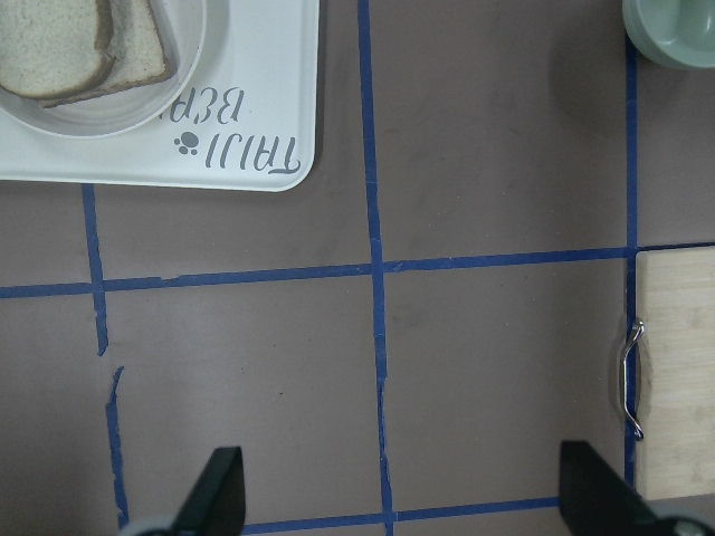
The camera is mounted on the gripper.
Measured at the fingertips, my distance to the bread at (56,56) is 0.423 m.
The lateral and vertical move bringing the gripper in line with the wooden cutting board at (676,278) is 0.273 m to the right and 0.014 m up.
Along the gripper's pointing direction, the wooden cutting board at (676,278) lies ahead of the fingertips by 0.313 m.
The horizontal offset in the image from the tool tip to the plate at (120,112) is 0.214 m to the left.
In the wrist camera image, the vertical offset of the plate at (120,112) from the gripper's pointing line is 0.157 m up.
